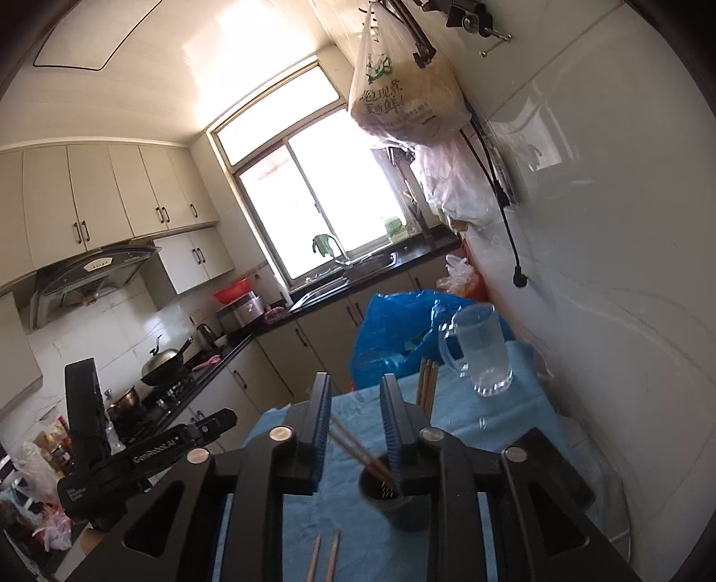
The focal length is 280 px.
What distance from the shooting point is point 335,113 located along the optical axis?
1747mm

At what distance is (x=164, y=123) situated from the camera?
137.3cm

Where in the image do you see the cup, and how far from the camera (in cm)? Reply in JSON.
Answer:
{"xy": [394, 502], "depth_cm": 24.1}

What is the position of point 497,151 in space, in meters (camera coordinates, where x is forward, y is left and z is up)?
(0.399, -0.271, 0.295)

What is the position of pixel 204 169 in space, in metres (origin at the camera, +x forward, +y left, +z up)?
(1.961, 1.327, 1.255)

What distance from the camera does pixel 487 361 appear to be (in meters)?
0.422

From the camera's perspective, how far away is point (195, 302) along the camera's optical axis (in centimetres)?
202.0

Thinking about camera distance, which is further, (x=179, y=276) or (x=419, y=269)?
(x=179, y=276)

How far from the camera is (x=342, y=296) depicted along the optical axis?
157.9 centimetres

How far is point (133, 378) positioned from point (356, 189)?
205.5 cm

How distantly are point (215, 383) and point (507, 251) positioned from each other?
4.799 feet

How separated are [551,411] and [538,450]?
0.273ft

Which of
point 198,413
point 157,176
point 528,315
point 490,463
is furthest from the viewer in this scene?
point 157,176

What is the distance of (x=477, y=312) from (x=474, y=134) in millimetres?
377

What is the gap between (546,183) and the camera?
0.302 meters

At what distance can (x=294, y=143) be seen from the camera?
188.7 centimetres

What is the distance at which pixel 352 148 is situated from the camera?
6.006ft

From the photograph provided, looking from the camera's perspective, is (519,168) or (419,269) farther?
(419,269)

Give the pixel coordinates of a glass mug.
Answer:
[483, 353]
